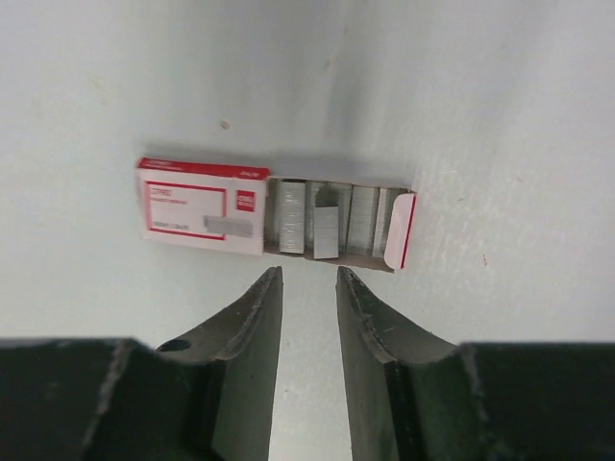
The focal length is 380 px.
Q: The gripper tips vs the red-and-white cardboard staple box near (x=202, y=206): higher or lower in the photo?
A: Lower
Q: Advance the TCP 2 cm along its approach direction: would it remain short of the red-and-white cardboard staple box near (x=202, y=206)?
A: Yes
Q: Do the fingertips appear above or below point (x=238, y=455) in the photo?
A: Above
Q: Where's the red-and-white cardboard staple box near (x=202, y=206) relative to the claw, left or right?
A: Left
